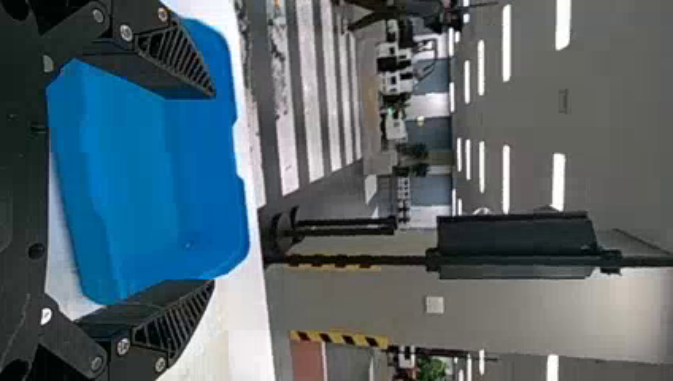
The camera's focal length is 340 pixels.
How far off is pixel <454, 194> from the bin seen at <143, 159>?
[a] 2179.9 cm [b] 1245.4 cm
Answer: [b] 1245.4 cm
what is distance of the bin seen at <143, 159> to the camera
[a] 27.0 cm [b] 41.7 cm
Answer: [b] 41.7 cm
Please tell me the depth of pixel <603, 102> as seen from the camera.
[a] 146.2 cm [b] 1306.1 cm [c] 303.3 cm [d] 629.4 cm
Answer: [c] 303.3 cm
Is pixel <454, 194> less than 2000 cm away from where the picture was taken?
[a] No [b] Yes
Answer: [b] Yes
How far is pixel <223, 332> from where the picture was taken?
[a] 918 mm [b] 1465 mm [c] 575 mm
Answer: [c] 575 mm
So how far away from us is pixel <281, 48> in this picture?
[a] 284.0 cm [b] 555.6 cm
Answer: [a] 284.0 cm
